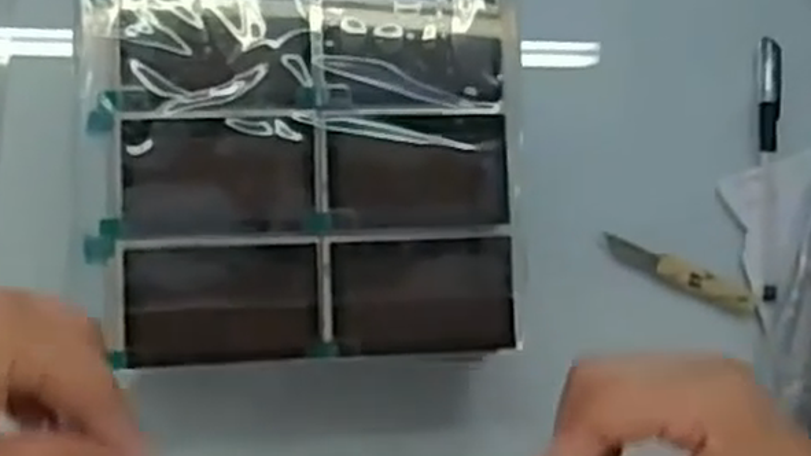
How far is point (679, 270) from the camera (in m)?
0.559
